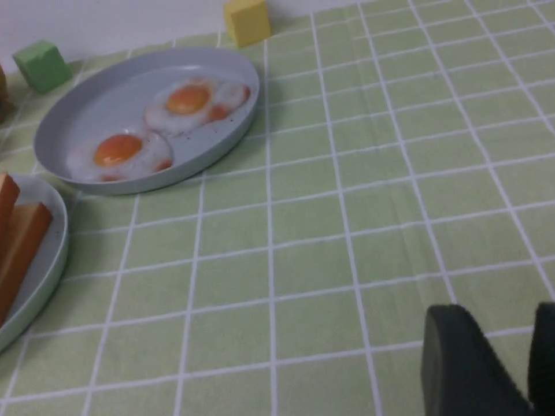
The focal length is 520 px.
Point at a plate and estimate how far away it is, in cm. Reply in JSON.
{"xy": [100, 107], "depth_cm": 47.0}
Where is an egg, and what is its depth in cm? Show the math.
Pixel: (198, 100)
Endpoints: (144, 121), (243, 84)
Apparent size = sqrt((243 - 144)^2 + (121 - 84)^2) = 106 px
Physical size ≈ 8.8 cm
Depth = focal length * physical size / apparent size = 520 * 8.8 / 106 = 43.2 cm
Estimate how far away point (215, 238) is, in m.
0.33
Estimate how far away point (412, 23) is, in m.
0.48
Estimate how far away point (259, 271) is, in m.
0.31
